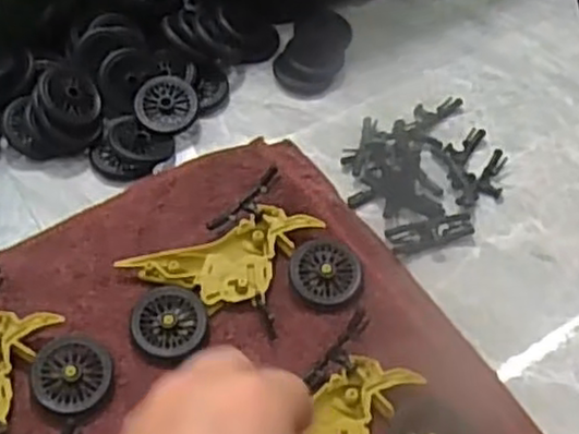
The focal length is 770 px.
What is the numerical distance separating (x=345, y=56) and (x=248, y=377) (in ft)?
1.007

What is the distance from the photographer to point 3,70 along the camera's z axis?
1.440ft

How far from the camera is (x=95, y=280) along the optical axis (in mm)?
393

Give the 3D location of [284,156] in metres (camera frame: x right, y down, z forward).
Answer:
(-0.003, -0.036, 0.451)

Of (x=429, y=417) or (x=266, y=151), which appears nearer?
(x=429, y=417)

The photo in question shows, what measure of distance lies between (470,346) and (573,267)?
0.280 ft

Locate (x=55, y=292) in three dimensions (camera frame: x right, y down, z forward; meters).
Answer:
(-0.119, 0.038, 0.385)

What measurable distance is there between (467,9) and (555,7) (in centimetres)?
6.7

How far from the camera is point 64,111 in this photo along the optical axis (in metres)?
0.427

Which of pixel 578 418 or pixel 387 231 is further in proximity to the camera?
pixel 387 231

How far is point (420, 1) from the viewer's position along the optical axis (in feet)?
1.795

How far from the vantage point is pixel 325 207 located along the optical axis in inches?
16.81

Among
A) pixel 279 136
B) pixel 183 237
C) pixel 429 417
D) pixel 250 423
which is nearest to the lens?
pixel 250 423

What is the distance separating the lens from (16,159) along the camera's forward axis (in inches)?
17.41

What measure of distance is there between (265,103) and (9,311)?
0.204 m

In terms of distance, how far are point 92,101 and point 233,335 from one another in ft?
0.539

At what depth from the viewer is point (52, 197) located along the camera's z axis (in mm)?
430

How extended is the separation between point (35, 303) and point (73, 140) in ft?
0.323

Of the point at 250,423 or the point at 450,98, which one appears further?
the point at 450,98

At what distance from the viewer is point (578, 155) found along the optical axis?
1.569ft

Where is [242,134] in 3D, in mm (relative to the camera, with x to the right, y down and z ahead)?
(-29, -50, 467)

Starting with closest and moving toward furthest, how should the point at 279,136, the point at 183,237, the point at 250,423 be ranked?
the point at 250,423
the point at 183,237
the point at 279,136

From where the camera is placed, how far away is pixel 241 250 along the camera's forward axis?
1.319 feet
